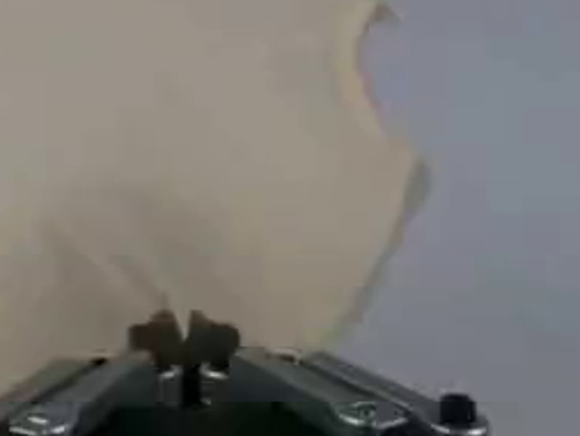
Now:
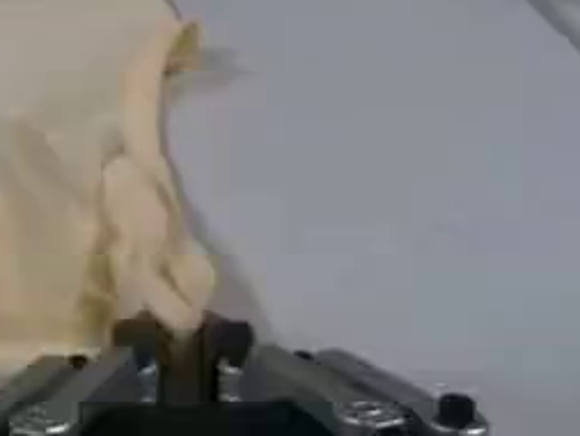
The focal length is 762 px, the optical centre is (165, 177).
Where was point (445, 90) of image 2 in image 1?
[511, 48]
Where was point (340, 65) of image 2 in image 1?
[437, 26]
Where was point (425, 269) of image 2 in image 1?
[490, 151]
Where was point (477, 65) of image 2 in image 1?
[535, 33]
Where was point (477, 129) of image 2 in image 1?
[531, 75]
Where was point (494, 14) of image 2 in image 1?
out of view
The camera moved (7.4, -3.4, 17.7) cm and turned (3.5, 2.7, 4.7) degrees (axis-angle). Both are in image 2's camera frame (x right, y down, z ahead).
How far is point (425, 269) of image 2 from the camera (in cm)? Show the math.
Same point in image 1: (490, 151)
Lens distortion: small
Without the rotation = (490, 151) rotated by (-3.5, -2.7, -4.7) degrees = (447, 173)
Disparity in y = 173 - 269 = -96 px
Pixels from centre = 173 - 177 = -4 px
Depth = (focal length * move down - pixels from centre * move ahead) / disparity = (762 * (-3.4) - (-4) * 17.7) / (-96) = (-2590.8 - (-70.8)) / (-96) = -2520 / (-96) = 26.2 cm
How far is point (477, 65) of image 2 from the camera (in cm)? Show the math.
Same point in image 1: (535, 33)
Lens distortion: small
Without the rotation = (535, 33) rotated by (-3.5, -2.7, -4.7) degrees = (477, 56)
Disparity in y = 56 - 65 = -9 px, too small to triangulate
Depth by eye ≈ 38.4 cm
